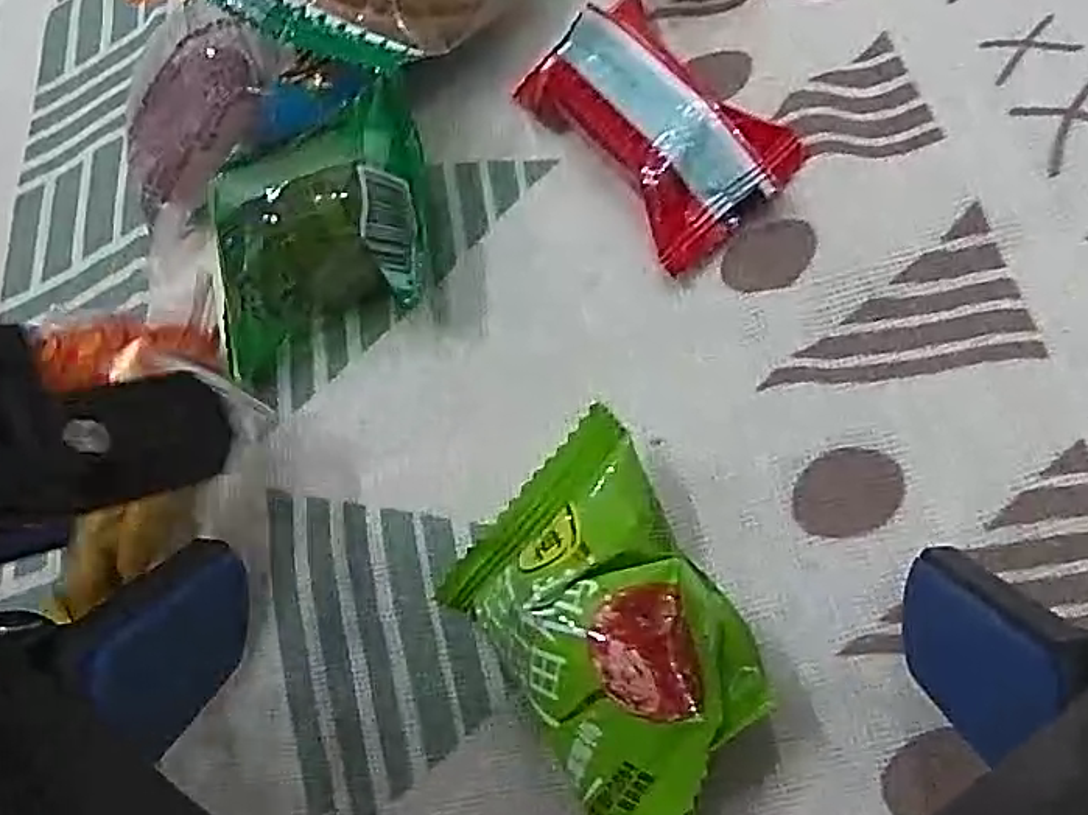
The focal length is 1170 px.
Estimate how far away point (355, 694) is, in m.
0.19
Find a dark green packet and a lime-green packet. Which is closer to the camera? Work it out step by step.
Dark green packet: at (319, 226), depth ≈ 21.1 cm
Lime-green packet: at (631, 661), depth ≈ 13.2 cm
Depths: 13.2 < 21.1
Answer: lime-green packet
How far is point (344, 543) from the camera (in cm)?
20.6
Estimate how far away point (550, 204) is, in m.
0.23
